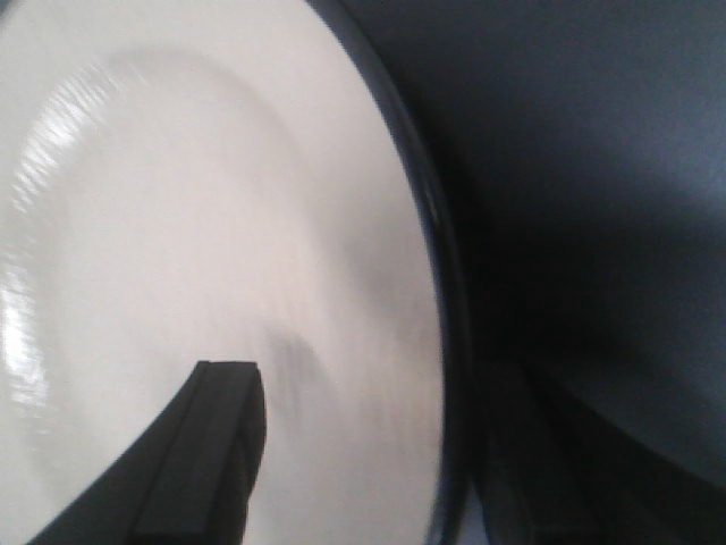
1. How far away from the viewer does the surface at (x=512, y=164) sit (inches)?
4.6 inches
2. Depth to the surface at (x=153, y=128), please. [inches]
6.6 inches
3. How far from the camera would you say the surface at (x=442, y=250) is (inches)?
4.0 inches
